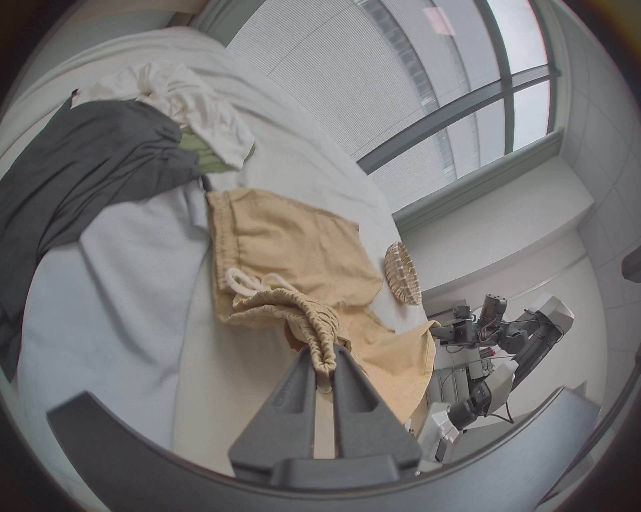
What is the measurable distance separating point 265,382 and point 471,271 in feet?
7.038

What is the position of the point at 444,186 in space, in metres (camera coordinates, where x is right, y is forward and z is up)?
(1.339, 1.542, 0.756)

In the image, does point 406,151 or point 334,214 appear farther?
point 406,151

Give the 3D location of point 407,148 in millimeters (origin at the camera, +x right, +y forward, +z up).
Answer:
(699, 1157, 860)

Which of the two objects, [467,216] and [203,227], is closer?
[203,227]

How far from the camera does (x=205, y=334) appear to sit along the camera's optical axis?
6.17 inches

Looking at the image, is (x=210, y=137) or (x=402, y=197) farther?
(x=402, y=197)

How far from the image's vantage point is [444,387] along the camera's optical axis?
1592 millimetres

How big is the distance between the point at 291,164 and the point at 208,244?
0.340 meters

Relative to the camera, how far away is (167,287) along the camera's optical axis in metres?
0.135

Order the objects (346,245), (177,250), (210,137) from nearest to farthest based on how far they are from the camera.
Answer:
(177,250) < (210,137) < (346,245)

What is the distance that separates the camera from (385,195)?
1.609 m

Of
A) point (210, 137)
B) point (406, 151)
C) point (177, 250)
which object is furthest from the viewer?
point (406, 151)

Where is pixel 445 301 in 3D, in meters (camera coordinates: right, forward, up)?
(1.673, 1.952, -0.610)

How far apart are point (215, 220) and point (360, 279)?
357mm

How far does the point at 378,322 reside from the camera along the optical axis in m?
0.434

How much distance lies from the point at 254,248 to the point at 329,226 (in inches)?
10.53

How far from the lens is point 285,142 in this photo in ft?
1.481

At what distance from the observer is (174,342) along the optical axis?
4.89 inches

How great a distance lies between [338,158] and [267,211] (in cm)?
75.9

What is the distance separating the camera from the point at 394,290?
23.55 inches

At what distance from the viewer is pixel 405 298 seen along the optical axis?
1.931ft

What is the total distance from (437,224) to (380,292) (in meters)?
1.789
